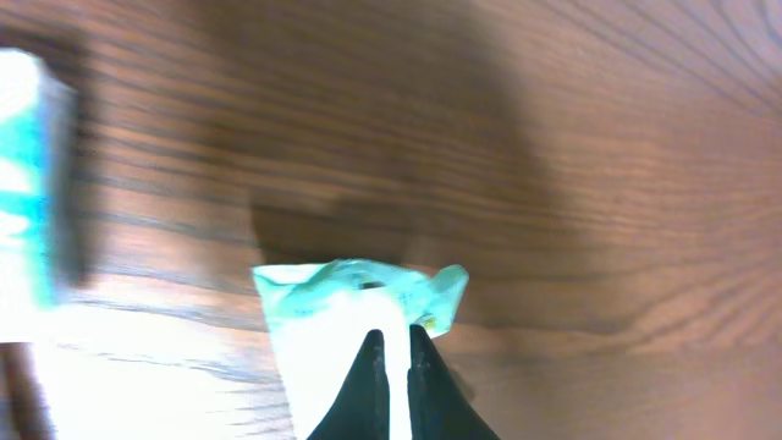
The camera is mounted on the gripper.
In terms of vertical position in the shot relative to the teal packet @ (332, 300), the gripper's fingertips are further down.
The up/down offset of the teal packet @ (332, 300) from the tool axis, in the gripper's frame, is 0.8in down.
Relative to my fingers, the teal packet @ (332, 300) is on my left.
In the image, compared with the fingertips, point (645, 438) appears lower.
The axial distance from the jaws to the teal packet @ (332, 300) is 2.1in.
